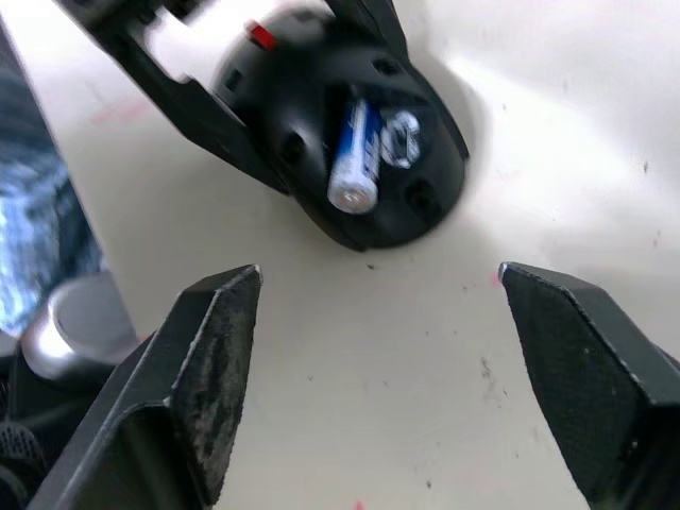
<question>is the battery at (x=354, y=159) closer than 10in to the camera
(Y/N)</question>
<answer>Y.</answer>
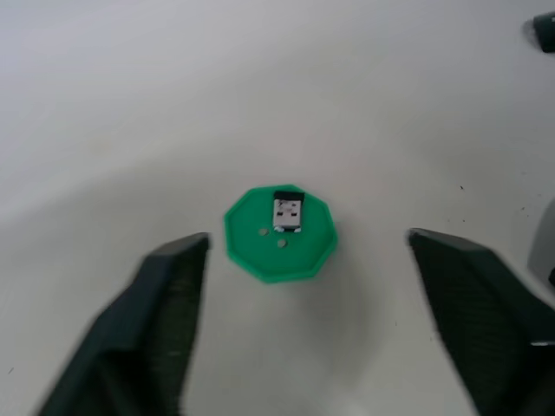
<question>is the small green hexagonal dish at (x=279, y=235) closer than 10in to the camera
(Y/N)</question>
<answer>Y.</answer>
